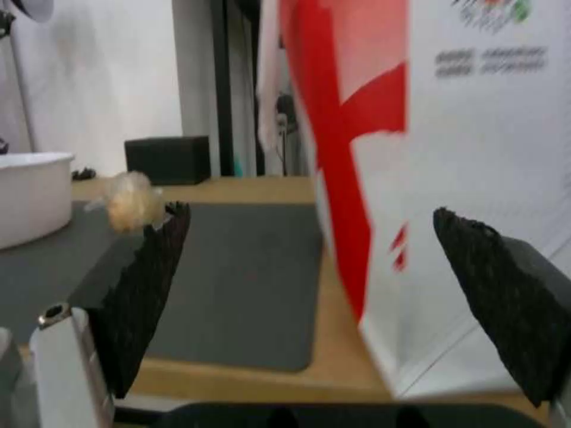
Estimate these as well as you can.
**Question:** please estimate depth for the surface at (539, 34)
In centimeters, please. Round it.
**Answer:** Approximately 16 centimeters

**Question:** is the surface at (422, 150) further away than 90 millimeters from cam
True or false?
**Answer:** True

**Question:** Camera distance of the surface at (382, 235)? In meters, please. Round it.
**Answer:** Approximately 0.20 meters

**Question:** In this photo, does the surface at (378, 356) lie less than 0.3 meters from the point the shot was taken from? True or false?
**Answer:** True

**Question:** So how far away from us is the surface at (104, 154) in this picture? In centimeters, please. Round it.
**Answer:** Approximately 98 centimeters

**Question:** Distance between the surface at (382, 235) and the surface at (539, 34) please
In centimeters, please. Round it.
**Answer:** Approximately 12 centimeters

